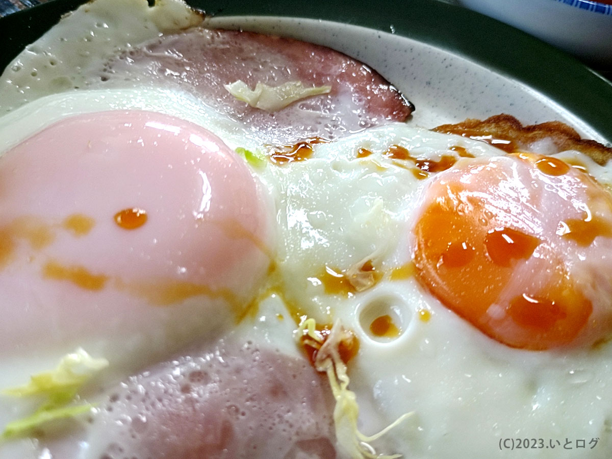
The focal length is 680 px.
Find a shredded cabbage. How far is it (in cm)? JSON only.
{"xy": [273, 94], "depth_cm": 12.3}
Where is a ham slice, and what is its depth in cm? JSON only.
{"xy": [270, 70], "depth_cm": 12.7}
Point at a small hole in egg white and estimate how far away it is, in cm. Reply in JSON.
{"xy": [383, 318], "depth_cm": 9.9}
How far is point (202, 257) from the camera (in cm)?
9.2
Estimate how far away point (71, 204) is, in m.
0.09
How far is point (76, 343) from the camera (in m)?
0.09
